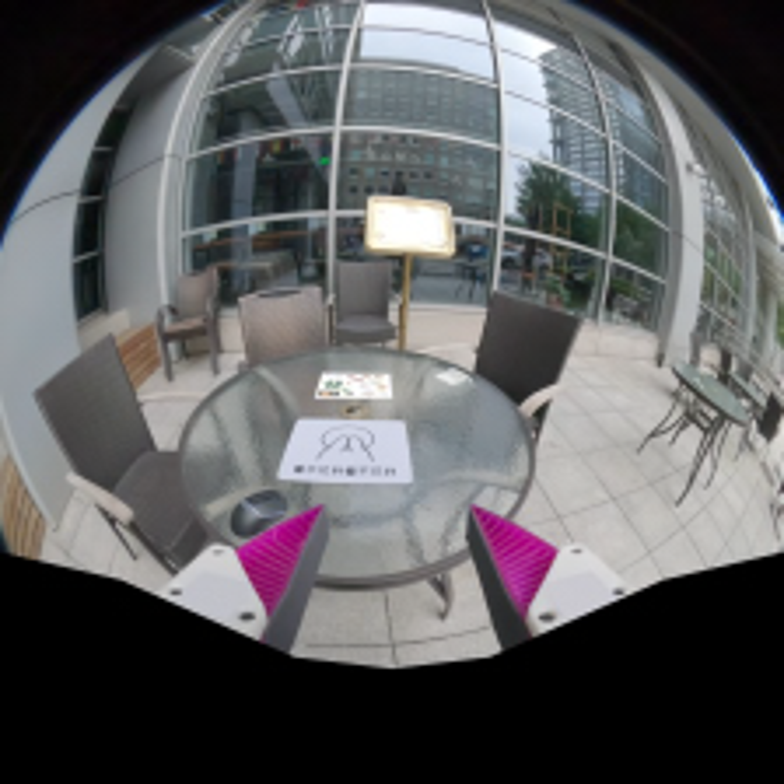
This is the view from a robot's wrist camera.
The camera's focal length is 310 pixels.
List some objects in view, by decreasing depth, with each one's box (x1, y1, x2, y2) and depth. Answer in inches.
gray wicker chair: [329, 259, 396, 343], 114.6 in
gray wicker chair: [158, 266, 220, 382], 104.6 in
wooden bench: [116, 322, 161, 388], 90.5 in
gray wicker chair: [238, 287, 329, 371], 64.7 in
gray wicker chair: [476, 290, 581, 434], 57.0 in
gold sign stand: [364, 196, 455, 350], 52.4 in
colorful printed card: [315, 374, 392, 399], 35.4 in
small brown object: [343, 402, 371, 420], 31.1 in
round metal patio table: [178, 346, 536, 612], 27.4 in
black computer mouse: [231, 490, 287, 539], 17.8 in

